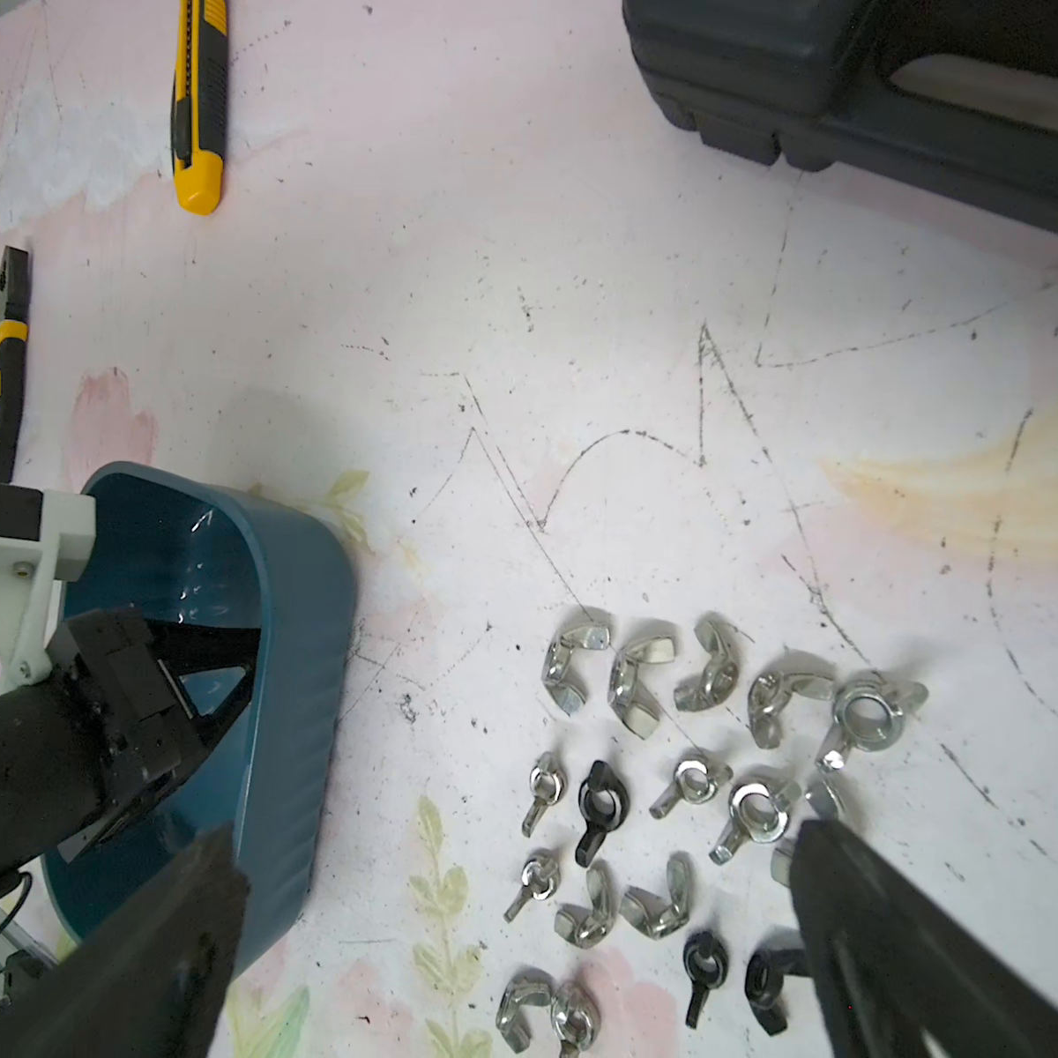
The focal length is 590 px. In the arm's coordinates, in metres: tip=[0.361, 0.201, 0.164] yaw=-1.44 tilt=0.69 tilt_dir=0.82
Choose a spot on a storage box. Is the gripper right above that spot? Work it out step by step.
Storage box: at (299, 641)
Going straight down, the gripper lands at: (693, 687)
Offset right in the image ≈ -0.163 m
Offset up in the image ≈ 0.008 m
Image right, in the arm's axes = (cos(yaw), sin(yaw)) = (cos(-1.44), sin(-1.44)) = (0.130, -0.991)
Image up, in the arm's axes = (-sin(yaw), cos(yaw)) = (0.991, 0.130)
Move = offset right · image right + offset up · image up = -0.163 · (0.130, -0.991) + 0.008 · (0.991, 0.130) = (-0.013, 0.163) m
Target = tip + move = (0.361, 0.201) + (-0.013, 0.163) = (0.348, 0.364) m
Length of the move = √((-0.013)² + 0.163²) = 0.164 m
Lined up (within 0.02 m)? 0.164 ≥ 0.02, so no
